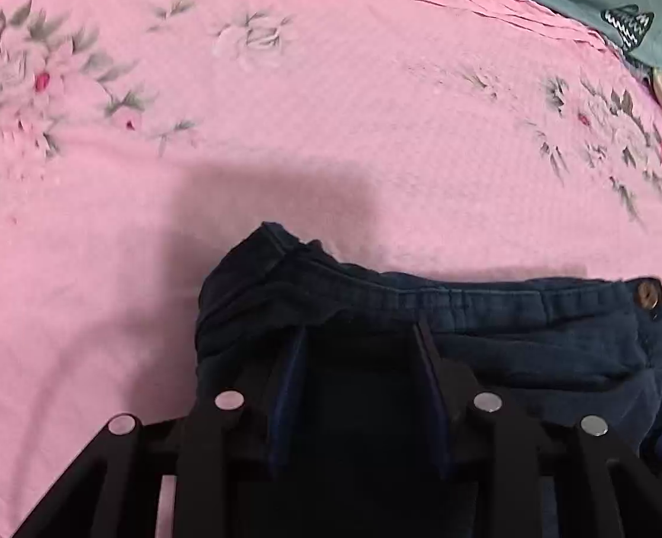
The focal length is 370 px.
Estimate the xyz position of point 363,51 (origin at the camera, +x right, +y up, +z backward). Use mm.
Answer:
(20, 147, -217)

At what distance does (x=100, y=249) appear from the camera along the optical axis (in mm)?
139

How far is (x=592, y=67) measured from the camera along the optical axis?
323mm

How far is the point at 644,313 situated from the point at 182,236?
0.225m

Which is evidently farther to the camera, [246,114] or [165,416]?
[246,114]

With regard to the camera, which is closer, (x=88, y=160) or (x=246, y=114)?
(x=88, y=160)

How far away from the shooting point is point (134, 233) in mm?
145

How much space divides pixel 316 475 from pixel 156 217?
12.4 centimetres

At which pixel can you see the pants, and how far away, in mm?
(502, 340), 129 mm

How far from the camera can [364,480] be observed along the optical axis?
110 mm

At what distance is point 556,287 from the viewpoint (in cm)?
13.5

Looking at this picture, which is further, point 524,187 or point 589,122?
point 589,122

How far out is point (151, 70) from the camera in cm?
17.3

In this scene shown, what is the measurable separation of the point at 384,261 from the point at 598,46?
1.725 feet

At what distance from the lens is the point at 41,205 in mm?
135

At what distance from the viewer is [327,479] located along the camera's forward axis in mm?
110

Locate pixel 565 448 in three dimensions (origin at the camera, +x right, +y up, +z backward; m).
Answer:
(0.051, -0.041, -0.062)

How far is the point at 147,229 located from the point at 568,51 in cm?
47.2
